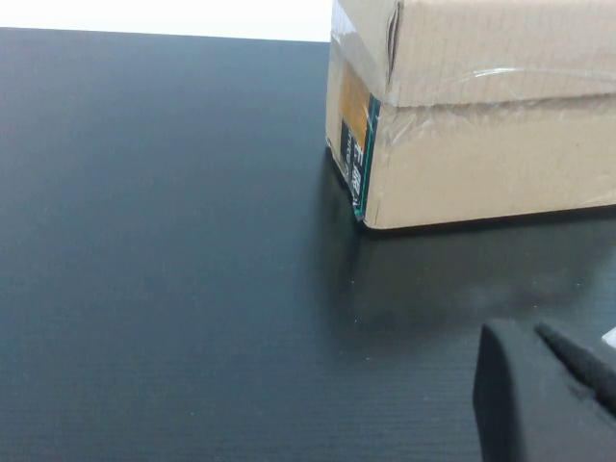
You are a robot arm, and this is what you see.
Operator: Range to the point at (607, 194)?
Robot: That's 37.0 centimeters.
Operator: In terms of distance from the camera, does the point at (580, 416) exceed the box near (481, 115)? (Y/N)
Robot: N
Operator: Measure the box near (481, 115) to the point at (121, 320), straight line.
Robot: 21.3 centimeters or so.
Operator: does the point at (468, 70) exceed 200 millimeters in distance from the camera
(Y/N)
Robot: Y
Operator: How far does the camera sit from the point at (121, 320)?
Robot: 29.1 centimeters, roughly.
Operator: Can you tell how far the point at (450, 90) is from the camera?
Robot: About 28.9 centimeters from the camera.
